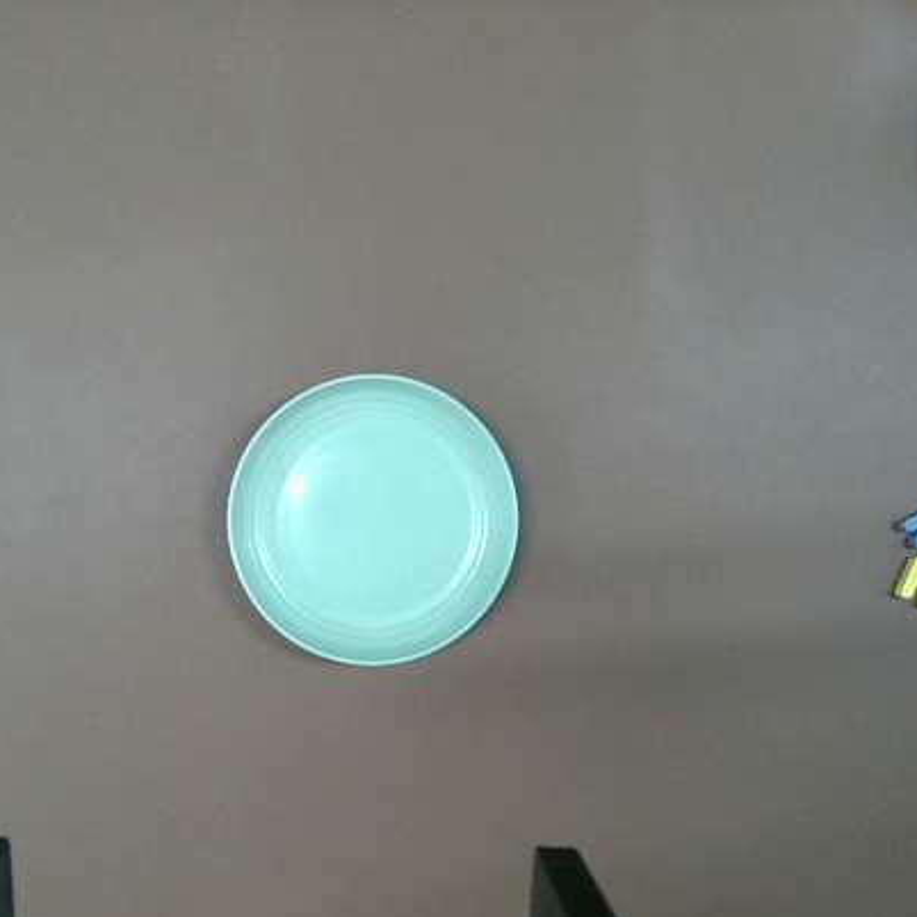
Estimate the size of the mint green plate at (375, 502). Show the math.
True size ≈ 20.1 cm
Opposite edges: (372, 375), (372, 664)
Apparent size = 664 - 375 = 289 px
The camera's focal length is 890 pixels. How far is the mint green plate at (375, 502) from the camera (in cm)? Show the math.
Depth = focal length · true size / apparent size = 890 · 20.1 / 289 = 61.9 cm
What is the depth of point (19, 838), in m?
0.65
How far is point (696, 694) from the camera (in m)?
0.64
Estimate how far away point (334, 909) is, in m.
0.65
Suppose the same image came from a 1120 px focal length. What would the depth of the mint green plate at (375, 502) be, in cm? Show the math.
Depth = focal length · true size / apparent size = 1120 · 20.1 / 289 = 77.9 cm
